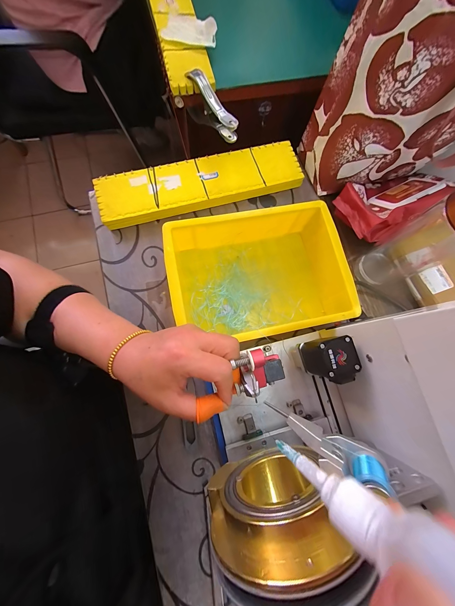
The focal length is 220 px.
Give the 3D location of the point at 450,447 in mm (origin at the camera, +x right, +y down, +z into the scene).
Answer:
(146, 94, 146)

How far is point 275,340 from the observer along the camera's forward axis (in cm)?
33.9

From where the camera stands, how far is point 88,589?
6.82 inches

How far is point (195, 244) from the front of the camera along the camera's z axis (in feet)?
1.175

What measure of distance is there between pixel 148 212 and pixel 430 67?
384mm

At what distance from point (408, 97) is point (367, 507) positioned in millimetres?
404

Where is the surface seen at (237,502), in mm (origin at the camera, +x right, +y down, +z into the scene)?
(8, 148, 165)

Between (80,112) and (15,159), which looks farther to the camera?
(15,159)

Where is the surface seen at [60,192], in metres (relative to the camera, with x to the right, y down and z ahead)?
(-0.818, -0.544, 1.095)

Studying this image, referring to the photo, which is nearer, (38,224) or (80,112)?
(80,112)

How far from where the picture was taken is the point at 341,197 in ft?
1.273

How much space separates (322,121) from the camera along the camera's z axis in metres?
0.355

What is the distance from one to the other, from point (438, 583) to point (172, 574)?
14.01 inches

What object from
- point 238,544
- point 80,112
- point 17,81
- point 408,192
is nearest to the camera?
point 238,544

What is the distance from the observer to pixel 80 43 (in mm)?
591

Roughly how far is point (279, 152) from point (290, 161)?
0.027m

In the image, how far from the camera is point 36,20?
61.3 cm

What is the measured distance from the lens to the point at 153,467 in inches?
12.09

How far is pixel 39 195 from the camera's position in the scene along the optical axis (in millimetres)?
1251

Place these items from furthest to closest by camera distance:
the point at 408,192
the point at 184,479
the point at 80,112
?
the point at 80,112 > the point at 408,192 > the point at 184,479

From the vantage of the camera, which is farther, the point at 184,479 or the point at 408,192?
the point at 408,192

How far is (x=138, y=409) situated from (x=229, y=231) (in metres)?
0.296

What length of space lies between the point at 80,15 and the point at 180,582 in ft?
3.907
